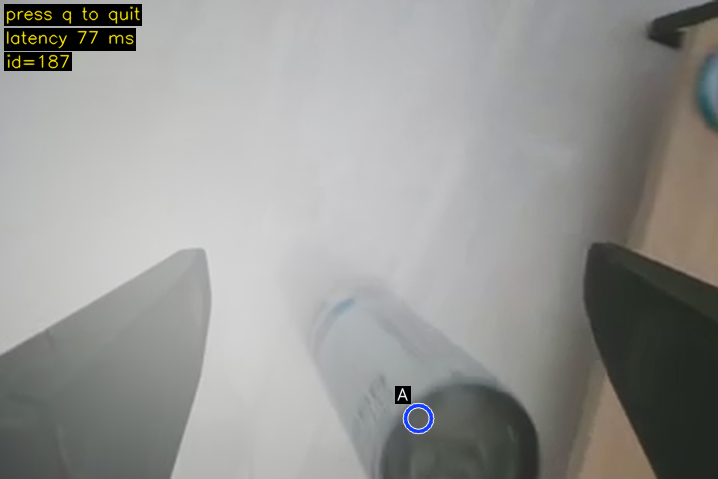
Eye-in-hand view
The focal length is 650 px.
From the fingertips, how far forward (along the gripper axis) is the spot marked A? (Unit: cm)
Approximately 6.6cm.

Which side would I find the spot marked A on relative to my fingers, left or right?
Right.

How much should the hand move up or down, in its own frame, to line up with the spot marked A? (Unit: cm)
8.6cm down.

